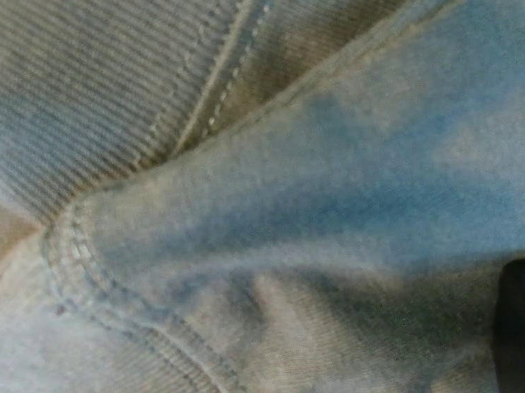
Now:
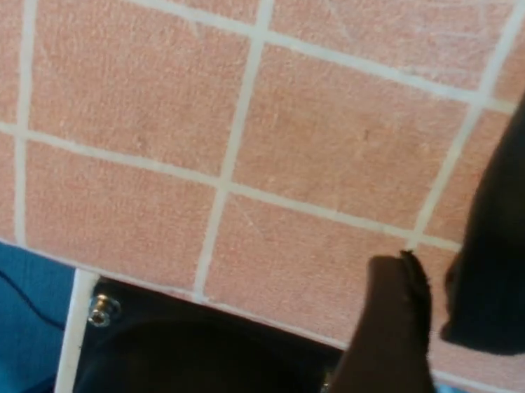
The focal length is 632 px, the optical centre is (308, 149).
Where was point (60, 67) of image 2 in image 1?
out of view
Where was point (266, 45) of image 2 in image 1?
out of view
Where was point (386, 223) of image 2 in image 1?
out of view
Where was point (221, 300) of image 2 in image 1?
out of view
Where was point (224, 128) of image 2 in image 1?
out of view
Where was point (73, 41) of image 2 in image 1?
out of view
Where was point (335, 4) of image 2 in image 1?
out of view
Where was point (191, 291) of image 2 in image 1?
out of view
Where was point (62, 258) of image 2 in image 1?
out of view
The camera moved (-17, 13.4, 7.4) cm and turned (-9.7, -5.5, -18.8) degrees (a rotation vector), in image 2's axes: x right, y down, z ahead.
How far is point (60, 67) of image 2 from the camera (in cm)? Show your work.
Match in image 1: out of view, so can't triangulate
Depth ~ 14.5 cm
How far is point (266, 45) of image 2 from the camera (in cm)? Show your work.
Match in image 1: out of view, so can't triangulate
Depth ~ 13.7 cm
